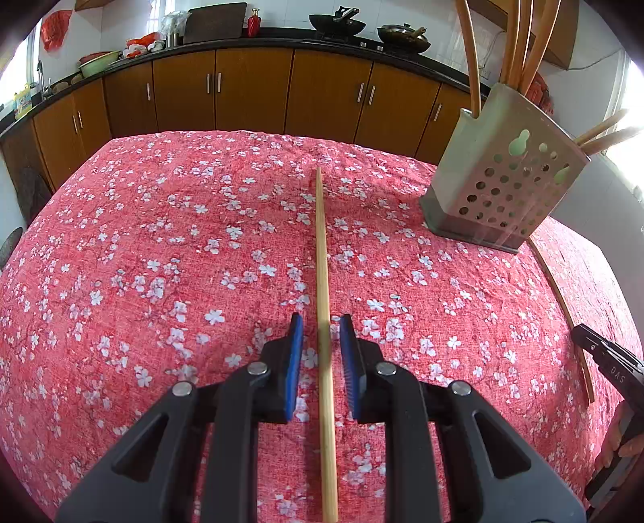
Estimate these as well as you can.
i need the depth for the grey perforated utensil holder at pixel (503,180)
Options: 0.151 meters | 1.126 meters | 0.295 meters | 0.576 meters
0.151 meters
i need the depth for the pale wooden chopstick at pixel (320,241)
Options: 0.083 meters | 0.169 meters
0.169 meters
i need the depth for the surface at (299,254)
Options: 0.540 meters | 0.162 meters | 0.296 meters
0.162 meters
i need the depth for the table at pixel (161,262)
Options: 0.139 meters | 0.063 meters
0.139 meters
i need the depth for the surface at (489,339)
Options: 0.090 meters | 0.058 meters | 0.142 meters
0.142 meters
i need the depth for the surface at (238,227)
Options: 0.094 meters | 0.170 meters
0.170 meters
